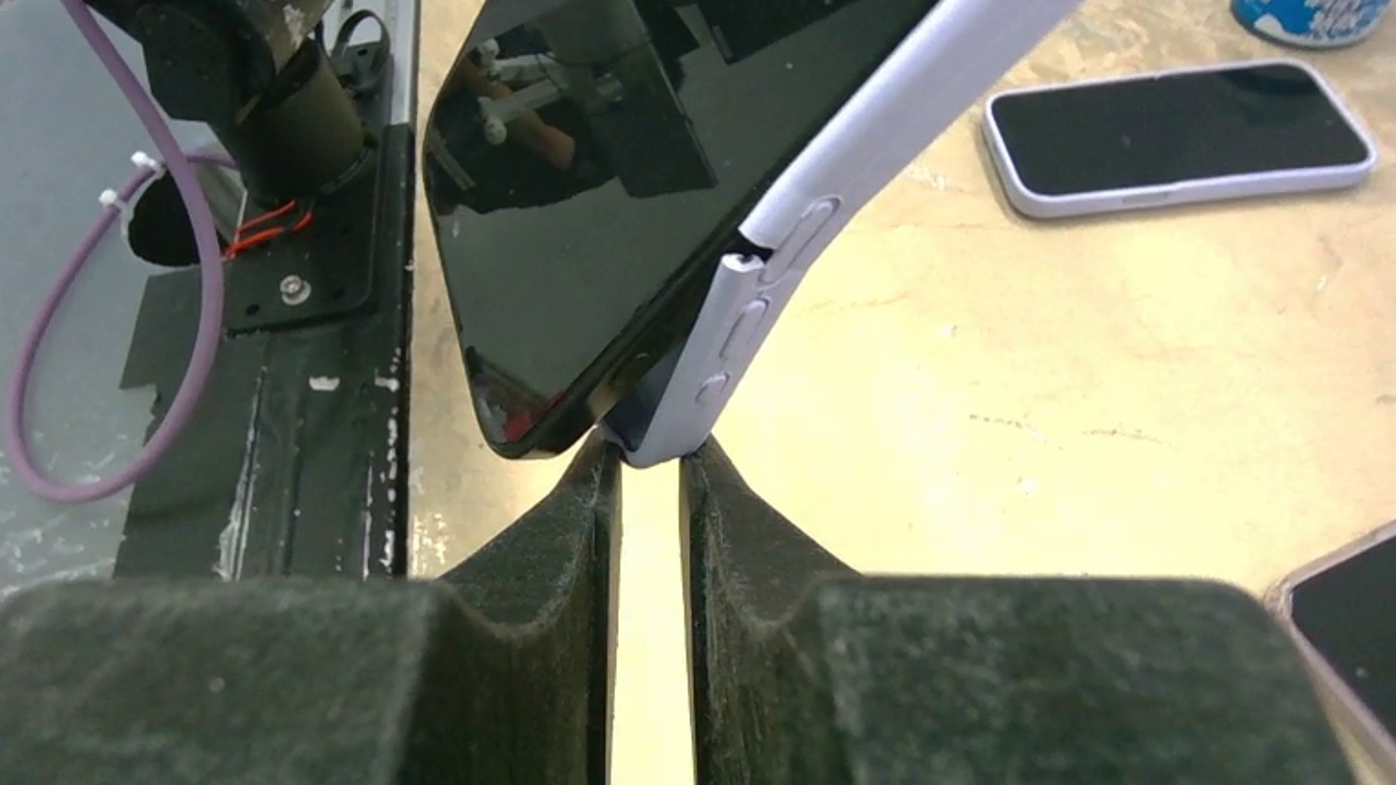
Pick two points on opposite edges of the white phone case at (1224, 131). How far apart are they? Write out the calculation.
Actual span ≈ 15.6 cm
Endpoints: (991, 156), (1355, 118)
Span in the image = sqrt((1355 - 991)^2 + (156 - 118)^2) = 366 px
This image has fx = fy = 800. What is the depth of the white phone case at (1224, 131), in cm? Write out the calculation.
Depth = focal length * actual span / span in the image = 800 * 15.6 / 366 = 34.1 cm
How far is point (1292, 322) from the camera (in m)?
0.31
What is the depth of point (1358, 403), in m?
0.29
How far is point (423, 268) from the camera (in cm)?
37.8
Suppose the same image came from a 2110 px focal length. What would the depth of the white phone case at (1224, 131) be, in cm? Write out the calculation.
Depth = focal length * actual span / span in the image = 2110 * 15.6 / 366 = 89.9 cm
